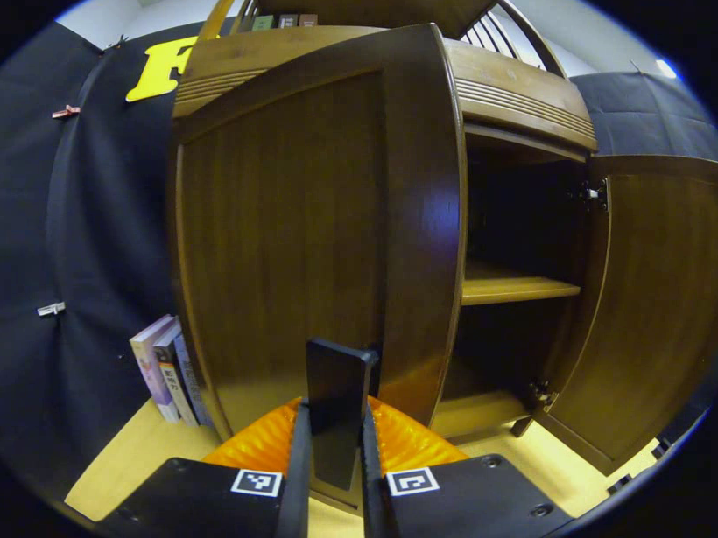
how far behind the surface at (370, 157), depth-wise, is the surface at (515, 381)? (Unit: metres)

Roughly 0.327 meters

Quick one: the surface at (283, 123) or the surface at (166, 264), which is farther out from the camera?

The surface at (166, 264)

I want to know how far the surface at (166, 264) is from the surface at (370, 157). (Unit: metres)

Roughly 0.720 meters

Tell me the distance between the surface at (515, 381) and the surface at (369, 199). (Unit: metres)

Roughly 0.543 meters

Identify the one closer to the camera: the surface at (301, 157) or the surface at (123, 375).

The surface at (301, 157)

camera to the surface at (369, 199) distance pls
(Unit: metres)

Roughly 0.145 meters

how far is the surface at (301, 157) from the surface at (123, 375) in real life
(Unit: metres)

Roughly 1.046 meters

